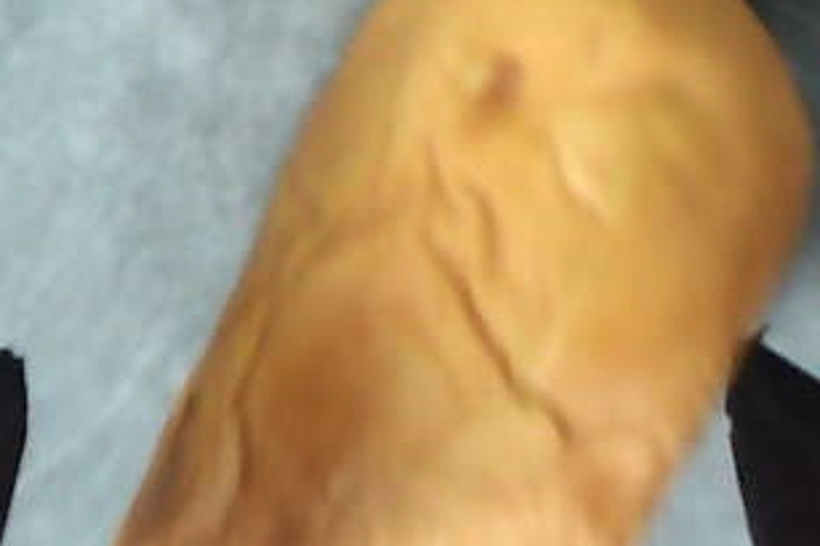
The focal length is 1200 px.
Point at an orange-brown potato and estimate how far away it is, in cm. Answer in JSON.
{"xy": [533, 219], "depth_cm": 10.3}
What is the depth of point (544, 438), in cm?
10.2
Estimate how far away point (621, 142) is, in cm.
10.4
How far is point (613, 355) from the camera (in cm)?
10.1
